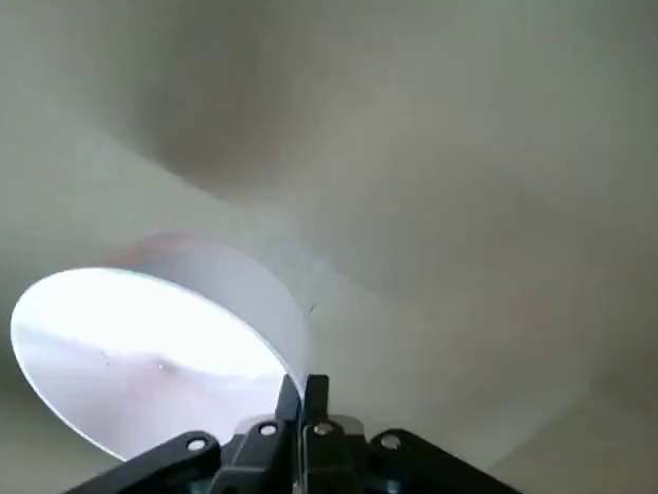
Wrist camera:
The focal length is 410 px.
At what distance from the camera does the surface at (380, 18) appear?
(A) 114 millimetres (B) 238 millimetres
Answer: B
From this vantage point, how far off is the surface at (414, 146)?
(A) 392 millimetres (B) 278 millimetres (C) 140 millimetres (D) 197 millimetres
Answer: B
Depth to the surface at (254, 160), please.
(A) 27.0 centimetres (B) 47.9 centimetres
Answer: A
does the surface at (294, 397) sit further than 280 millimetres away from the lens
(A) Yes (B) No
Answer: B
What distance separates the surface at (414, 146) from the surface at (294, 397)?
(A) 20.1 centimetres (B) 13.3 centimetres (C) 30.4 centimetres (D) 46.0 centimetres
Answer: A
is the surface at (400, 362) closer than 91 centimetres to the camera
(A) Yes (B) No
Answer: A
